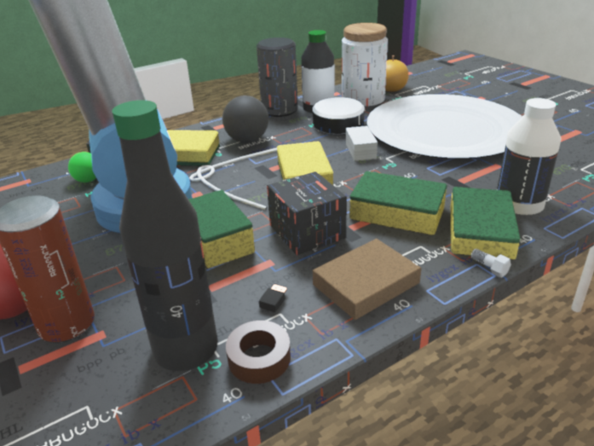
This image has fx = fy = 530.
Along the viewing direction, how far away is the box near column 307, row 211 in cm? Approx. 57.5 centimeters
Distance of the can near column 44, row 267 from camera < 70 centimeters? (yes/no) Yes
If I'm looking through this camera, how far away is the spot at column 395, row 286 in cm? Approx. 52.9 centimeters
What's the difference between how far the spot at column 464, row 112 is and how far the spot at column 264, row 371 is from the camera in cm? Approx. 45.8 centimeters
what depth is the spot at column 297, row 425 at
In cm, please. Approx. 139.7 centimeters
I'm trying to figure out if the spot at column 85, row 17 or the spot at column 337, row 249 is closer to the camera. Which? The spot at column 85, row 17
